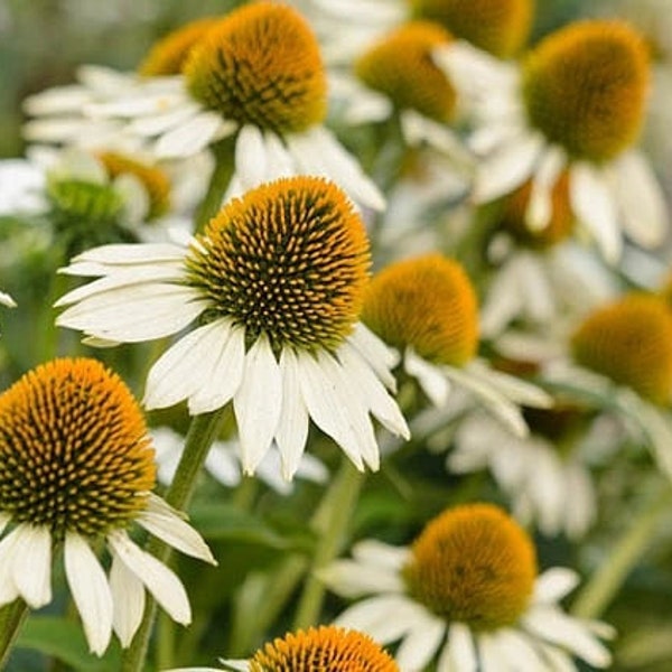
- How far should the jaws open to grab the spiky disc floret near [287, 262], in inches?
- I'd estimate 1.4 in.
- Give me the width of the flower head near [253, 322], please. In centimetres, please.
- 6.8 cm wide.
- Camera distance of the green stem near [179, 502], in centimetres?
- Looks like 46.4 cm.
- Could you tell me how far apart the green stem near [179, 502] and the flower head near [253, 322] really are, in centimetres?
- They're about 4.3 cm apart.
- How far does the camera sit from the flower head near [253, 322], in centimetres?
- I'd say 48.4 cm.
